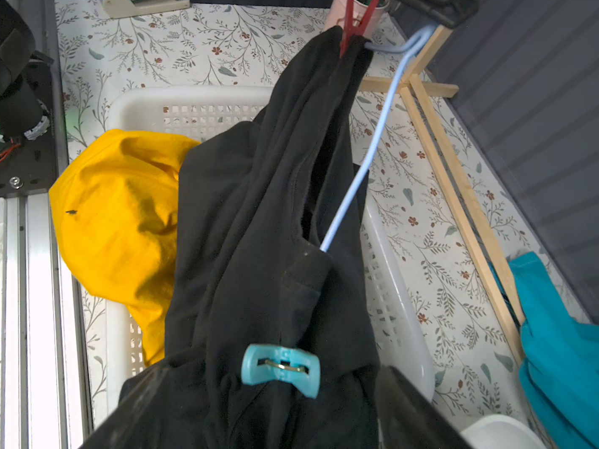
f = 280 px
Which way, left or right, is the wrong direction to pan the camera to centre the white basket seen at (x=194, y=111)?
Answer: Right.
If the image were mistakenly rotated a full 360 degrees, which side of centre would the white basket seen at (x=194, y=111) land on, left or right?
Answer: Left.
